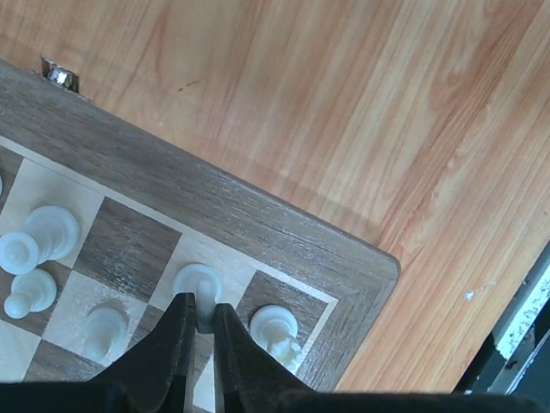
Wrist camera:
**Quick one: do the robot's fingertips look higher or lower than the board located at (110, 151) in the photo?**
lower

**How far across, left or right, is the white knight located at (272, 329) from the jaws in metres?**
right by 0.025

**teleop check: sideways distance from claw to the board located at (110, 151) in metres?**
left by 0.034

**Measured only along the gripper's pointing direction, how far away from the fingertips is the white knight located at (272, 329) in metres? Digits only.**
0.007

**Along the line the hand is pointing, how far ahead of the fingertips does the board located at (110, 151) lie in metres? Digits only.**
0.048

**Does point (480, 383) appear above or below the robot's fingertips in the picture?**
below

